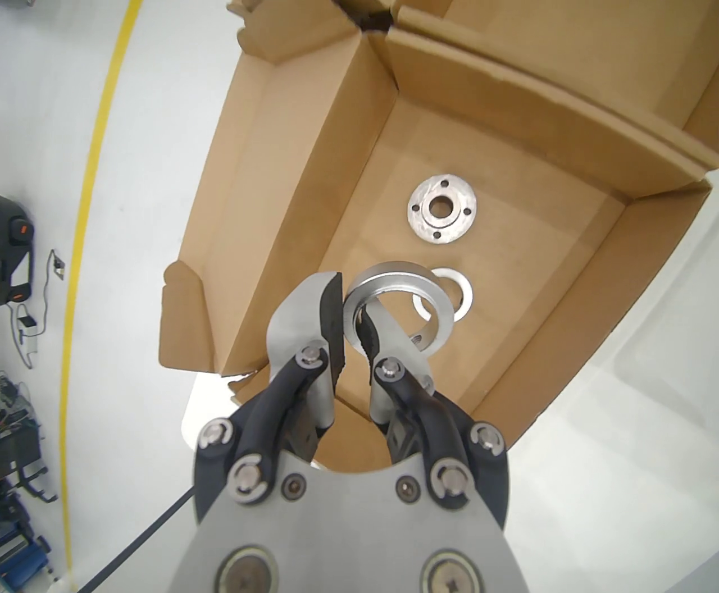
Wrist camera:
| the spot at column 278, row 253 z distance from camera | 22.6 cm |
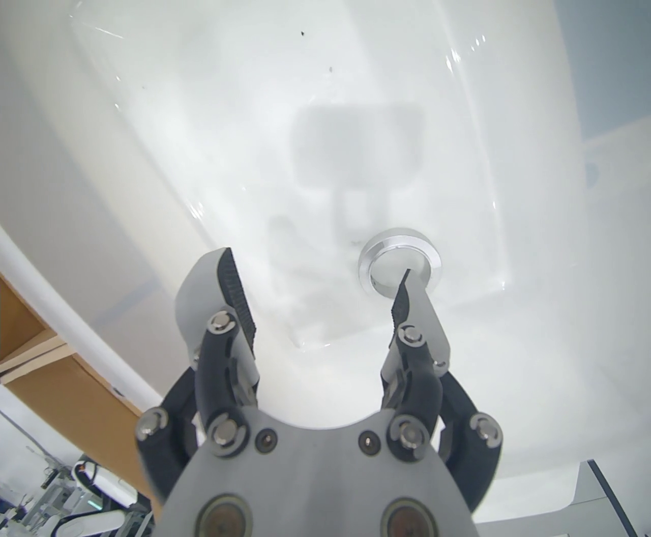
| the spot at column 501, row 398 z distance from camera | 20.3 cm |
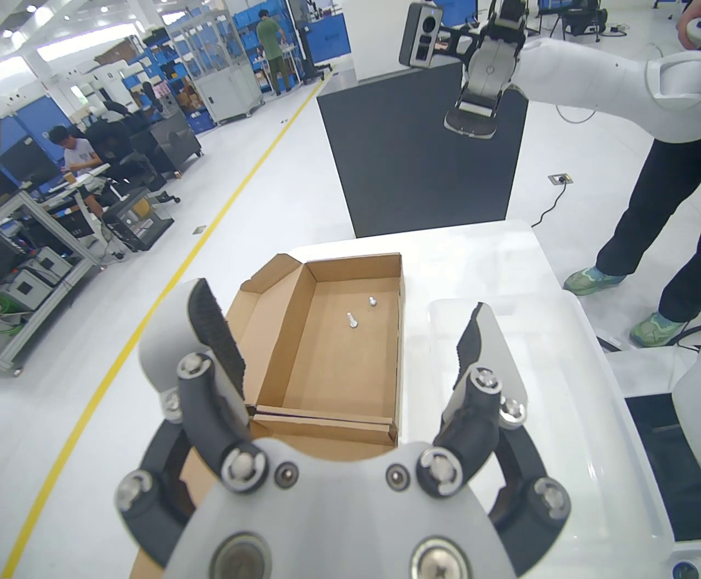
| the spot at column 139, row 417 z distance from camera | 132.0 cm |
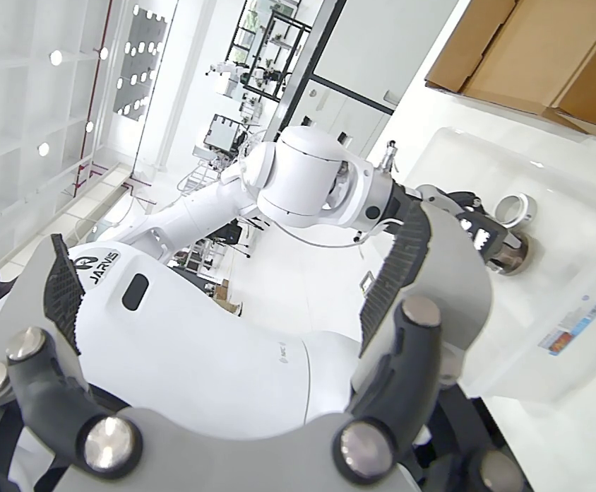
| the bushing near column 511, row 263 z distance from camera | 42.1 cm |
